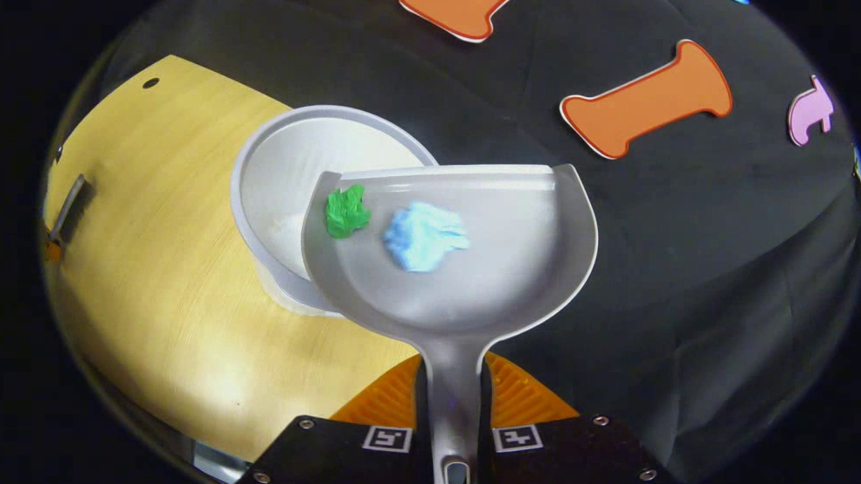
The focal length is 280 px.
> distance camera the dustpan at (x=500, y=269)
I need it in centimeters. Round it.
about 16 centimeters
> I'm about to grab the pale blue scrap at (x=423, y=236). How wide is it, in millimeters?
about 50 millimeters
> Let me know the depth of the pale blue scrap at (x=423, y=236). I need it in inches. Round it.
about 6 inches
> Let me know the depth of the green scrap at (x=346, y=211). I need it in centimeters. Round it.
about 17 centimeters
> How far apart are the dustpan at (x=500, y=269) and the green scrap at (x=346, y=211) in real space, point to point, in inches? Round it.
about 4 inches
